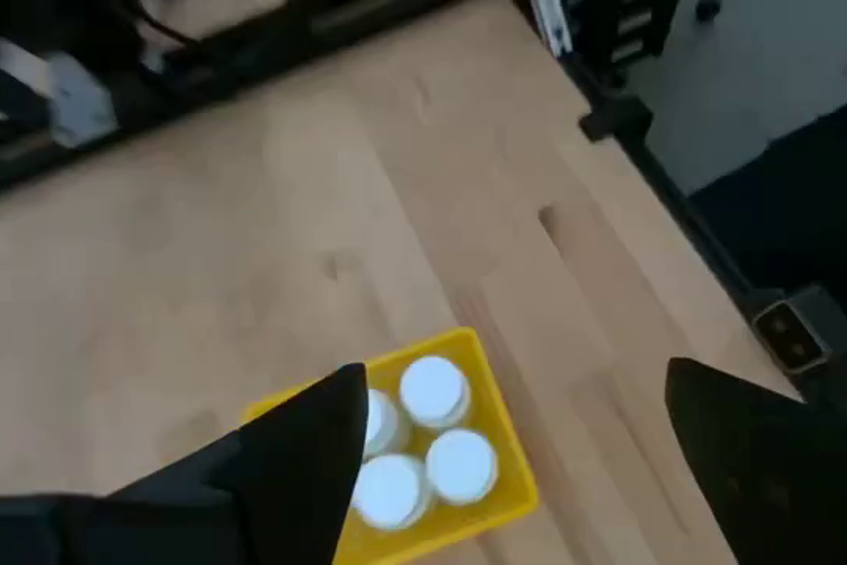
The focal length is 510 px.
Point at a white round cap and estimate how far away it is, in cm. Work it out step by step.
Pixel: (460, 462)
Opposite edges: (450, 431), (473, 501)
Span in pixels = sqrt((473 - 450)^2 + (501 - 431)^2) = 74 px
True span: about 3.8 cm
Distance = focal length * true span / span in pixels = 510 * 3.8 / 74 = 26.2 cm
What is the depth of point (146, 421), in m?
0.383
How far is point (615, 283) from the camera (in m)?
0.382
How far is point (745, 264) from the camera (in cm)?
38.1
